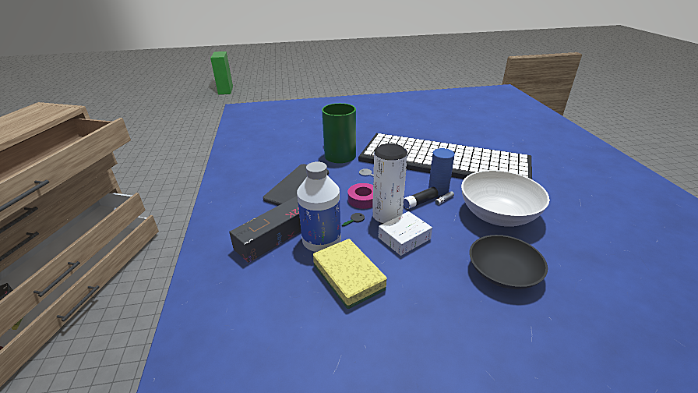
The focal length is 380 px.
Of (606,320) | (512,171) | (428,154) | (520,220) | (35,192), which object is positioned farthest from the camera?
(35,192)

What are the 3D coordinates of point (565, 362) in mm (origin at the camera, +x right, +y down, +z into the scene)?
(251, 193, 439)

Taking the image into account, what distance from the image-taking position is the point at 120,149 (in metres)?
2.33

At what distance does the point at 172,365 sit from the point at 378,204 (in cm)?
37.1

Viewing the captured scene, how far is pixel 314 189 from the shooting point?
0.55 meters

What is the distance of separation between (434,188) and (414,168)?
0.343ft

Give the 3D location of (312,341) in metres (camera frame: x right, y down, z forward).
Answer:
(-0.045, 0.179, 0.468)

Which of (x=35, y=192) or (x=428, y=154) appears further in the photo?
(x=35, y=192)

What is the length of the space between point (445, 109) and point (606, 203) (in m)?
0.52

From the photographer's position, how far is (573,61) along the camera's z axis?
2012mm

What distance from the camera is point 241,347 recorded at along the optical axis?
0.46 metres

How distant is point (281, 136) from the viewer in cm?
96.2

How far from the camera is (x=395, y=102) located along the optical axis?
1.15 meters

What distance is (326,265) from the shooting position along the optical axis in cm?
54.1

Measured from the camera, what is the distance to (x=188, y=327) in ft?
1.60

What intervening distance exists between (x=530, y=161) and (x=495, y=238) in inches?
11.90

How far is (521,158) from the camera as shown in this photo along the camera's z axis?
0.81m

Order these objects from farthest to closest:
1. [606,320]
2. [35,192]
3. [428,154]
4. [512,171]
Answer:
[35,192] > [428,154] > [512,171] > [606,320]

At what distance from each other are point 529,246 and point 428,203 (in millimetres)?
197

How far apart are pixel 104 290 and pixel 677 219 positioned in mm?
1662

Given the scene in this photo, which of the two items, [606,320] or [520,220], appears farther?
[520,220]

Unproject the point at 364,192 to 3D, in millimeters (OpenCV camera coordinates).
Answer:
(31, -7, 731)
